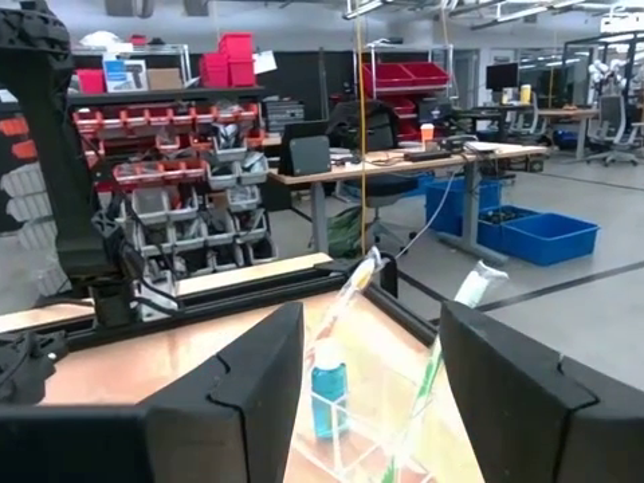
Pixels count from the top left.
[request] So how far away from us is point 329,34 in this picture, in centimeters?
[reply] About 509.9 cm.
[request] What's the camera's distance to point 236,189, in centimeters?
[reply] About 223.3 cm.
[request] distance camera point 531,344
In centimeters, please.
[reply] About 7.8 cm.
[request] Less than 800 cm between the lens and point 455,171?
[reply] Yep.
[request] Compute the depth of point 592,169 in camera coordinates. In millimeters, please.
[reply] About 5443 mm.
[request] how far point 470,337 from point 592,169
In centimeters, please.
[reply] About 642.6 cm.
